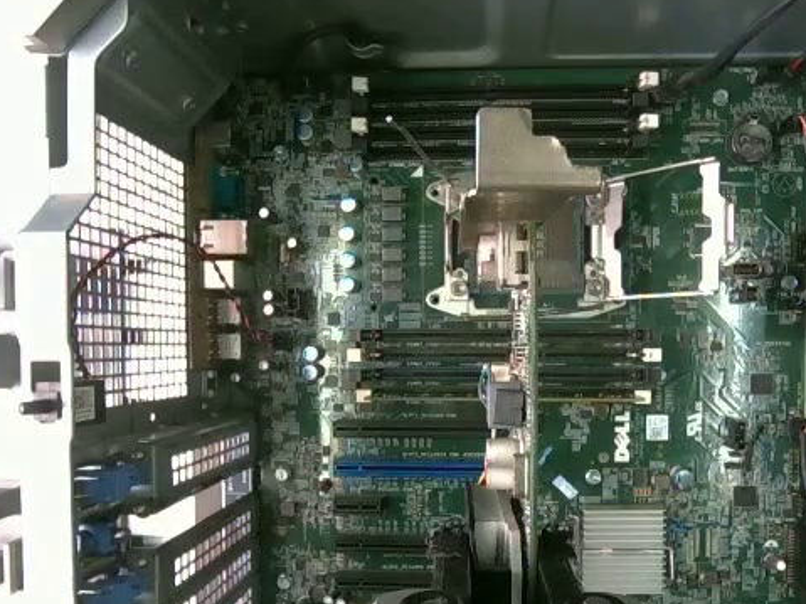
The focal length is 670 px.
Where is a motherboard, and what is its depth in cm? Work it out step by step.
Location: (660, 278)
Edges: (217, 341), (801, 346)
Apparent span = sqrt((801 - 217)^2 + (346 - 341)^2) = 584 px
True span: about 29.8 cm
Distance = focal length * true span / apparent span = 670 * 29.8 / 584 = 34.2 cm
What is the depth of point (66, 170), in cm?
21.8
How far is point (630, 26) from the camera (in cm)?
30.0
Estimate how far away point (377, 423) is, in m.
0.343
